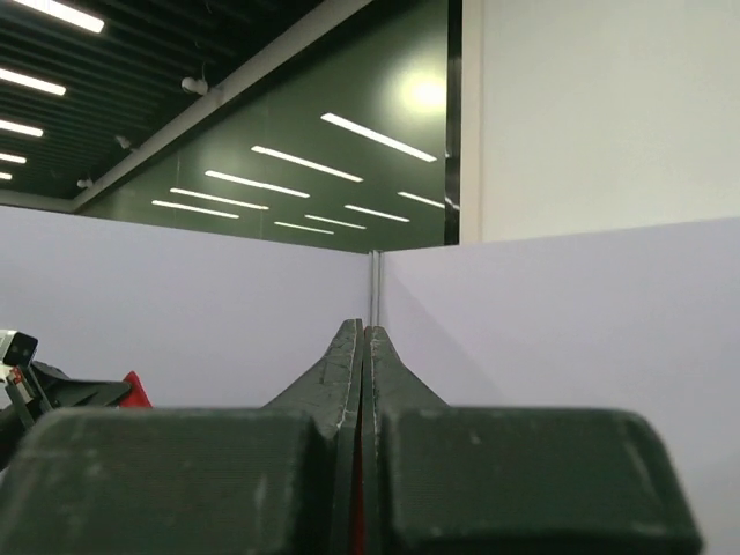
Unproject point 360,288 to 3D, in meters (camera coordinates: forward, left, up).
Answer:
(1.145, 0.029, -0.029)

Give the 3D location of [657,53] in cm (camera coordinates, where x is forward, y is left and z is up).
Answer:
(125.6, -80.1, 62.6)

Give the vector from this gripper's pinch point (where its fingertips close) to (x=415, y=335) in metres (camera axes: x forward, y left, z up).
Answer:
(0.975, -0.111, -0.128)

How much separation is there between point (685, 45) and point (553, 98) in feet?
1.28

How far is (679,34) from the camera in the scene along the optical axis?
1.22 metres

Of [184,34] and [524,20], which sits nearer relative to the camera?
[524,20]

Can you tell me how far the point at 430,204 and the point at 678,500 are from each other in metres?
2.26

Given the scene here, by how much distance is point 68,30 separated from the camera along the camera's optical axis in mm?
2998

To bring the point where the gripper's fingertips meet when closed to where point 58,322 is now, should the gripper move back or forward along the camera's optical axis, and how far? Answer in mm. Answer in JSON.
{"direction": "forward", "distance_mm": 578}

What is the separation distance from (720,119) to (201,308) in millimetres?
1304

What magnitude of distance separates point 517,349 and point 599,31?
1.12m

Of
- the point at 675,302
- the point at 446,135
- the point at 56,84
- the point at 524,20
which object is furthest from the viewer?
the point at 56,84

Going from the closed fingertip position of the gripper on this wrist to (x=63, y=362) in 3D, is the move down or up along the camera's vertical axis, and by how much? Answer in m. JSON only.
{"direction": "down", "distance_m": 0.121}

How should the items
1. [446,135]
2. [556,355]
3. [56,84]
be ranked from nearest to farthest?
[556,355], [446,135], [56,84]

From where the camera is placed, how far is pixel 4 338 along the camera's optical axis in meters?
0.54

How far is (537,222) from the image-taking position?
152.6cm

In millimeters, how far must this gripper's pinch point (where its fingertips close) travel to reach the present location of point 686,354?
775

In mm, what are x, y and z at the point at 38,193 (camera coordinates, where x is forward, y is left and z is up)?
(5120, 3808, 951)

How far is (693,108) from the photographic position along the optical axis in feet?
3.83

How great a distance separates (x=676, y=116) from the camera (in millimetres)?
1197

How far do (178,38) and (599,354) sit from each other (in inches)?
138.05

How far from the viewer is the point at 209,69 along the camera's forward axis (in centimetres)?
352.3

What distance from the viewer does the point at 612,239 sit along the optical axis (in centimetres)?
80.7

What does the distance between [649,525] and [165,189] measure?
484.7 cm

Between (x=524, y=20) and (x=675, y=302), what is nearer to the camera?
(x=675, y=302)

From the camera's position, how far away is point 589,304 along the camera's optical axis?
83.4cm

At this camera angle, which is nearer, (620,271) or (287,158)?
(620,271)
